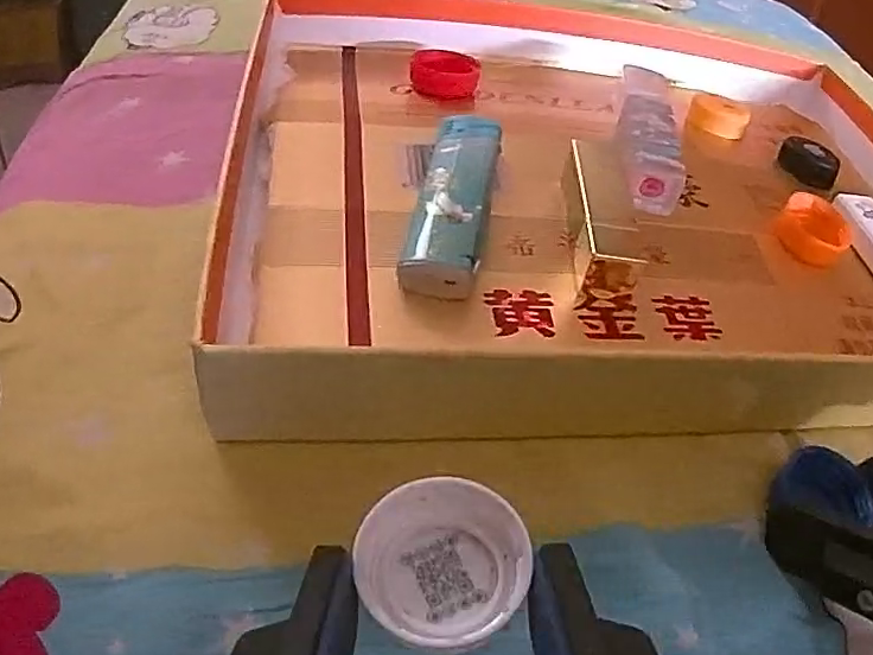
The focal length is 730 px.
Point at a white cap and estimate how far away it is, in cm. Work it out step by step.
Pixel: (440, 579)
Edges: (438, 477), (448, 651)
Apparent span = √((448 − 438)² + (651 − 477)²) = 174 px
Physical span ≈ 3.0 cm
Distance = focal length × physical span ÷ apparent span = 730 × 3.0 ÷ 174 = 12.6 cm
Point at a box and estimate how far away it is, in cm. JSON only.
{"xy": [619, 395], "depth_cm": 17.3}
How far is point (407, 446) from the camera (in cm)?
17.6
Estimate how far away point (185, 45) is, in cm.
31.1
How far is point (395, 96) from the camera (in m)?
0.29
